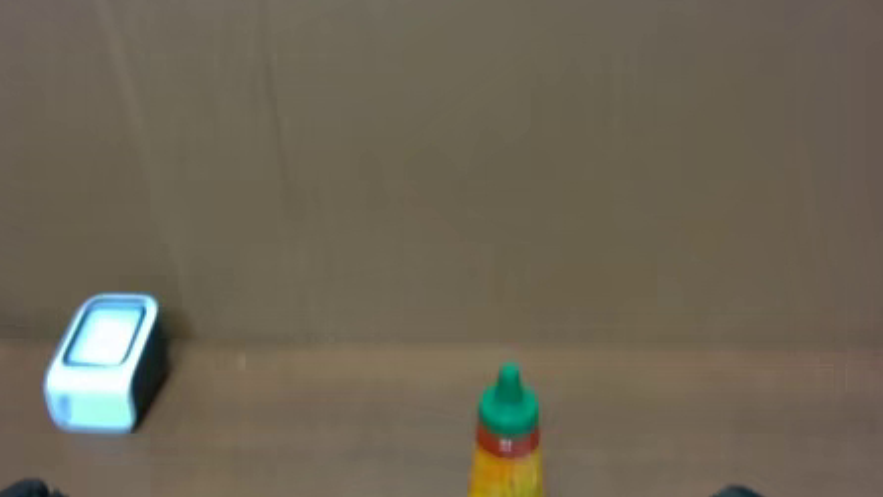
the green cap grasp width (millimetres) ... 35
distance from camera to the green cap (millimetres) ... 424
